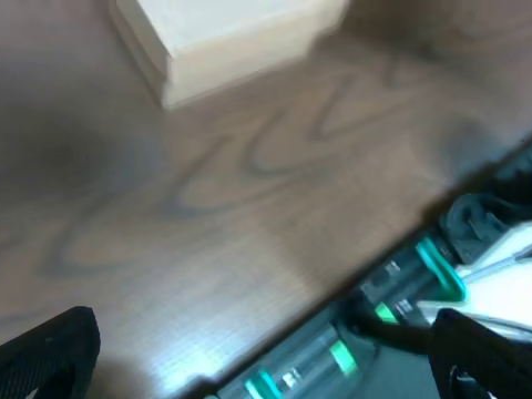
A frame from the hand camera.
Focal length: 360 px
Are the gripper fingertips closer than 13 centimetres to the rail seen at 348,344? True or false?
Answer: false
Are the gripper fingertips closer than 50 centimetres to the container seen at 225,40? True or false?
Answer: true
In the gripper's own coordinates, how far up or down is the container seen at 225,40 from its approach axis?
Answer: 6.0 centimetres up
